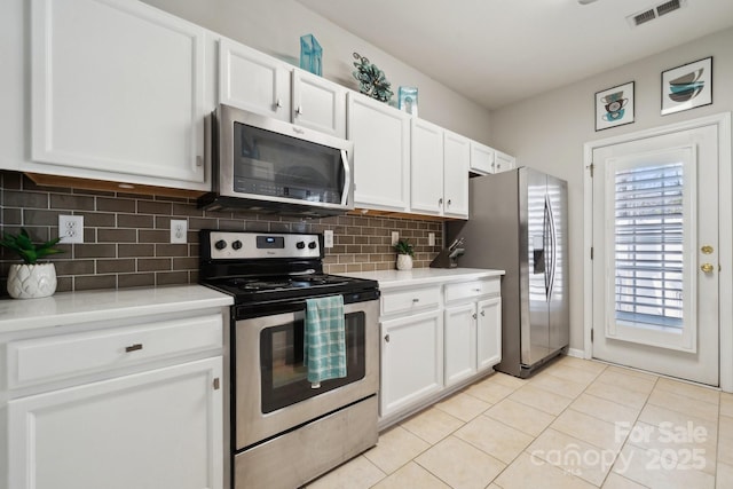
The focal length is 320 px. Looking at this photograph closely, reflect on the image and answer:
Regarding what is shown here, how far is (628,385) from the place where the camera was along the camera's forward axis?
2.54 metres

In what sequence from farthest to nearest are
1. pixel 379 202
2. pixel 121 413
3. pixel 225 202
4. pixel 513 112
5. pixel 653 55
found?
pixel 513 112, pixel 653 55, pixel 379 202, pixel 225 202, pixel 121 413

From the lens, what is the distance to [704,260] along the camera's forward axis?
2.52 m

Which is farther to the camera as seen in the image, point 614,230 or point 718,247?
point 614,230

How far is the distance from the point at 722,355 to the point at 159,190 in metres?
4.01

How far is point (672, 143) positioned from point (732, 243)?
0.89 m

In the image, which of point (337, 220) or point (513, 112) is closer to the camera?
point (337, 220)

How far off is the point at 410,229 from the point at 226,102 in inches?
72.6

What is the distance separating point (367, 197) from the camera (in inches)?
84.3

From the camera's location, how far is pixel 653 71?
2.75 metres

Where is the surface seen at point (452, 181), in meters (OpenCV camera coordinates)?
(0.76, -0.55, 2.80)

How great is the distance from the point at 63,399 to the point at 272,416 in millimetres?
697

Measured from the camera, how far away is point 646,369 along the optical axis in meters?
2.80

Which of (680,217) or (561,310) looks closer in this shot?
(680,217)

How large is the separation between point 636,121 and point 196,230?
12.0 feet

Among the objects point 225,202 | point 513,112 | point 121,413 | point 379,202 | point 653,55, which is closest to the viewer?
point 121,413

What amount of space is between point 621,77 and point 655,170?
94cm

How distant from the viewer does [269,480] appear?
135cm

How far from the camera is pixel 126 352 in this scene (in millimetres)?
1051

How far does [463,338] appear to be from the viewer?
2367 millimetres

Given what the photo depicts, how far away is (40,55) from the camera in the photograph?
44.5 inches

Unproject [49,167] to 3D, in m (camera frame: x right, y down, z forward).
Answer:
(-1.16, -0.28, 1.17)

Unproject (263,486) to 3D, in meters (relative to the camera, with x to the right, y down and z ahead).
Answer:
(-0.43, 1.01, 1.33)
